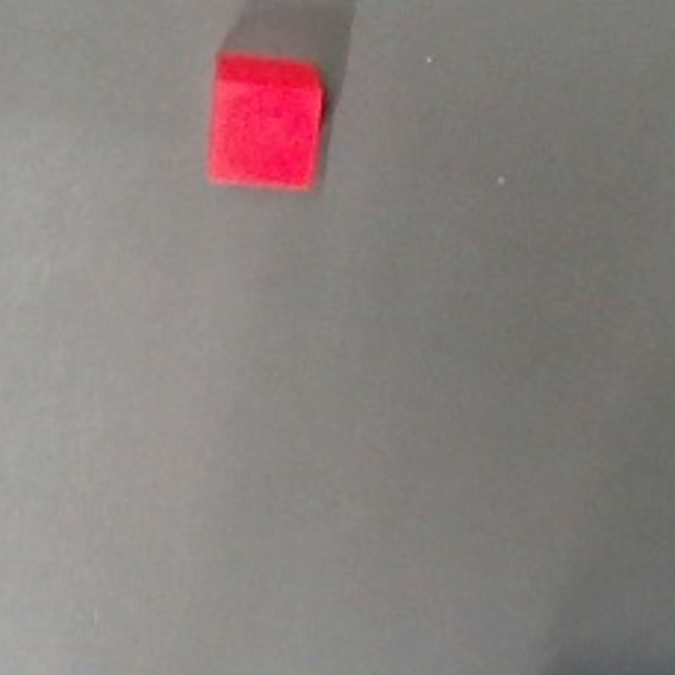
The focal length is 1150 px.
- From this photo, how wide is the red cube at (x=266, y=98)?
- 3.7cm.
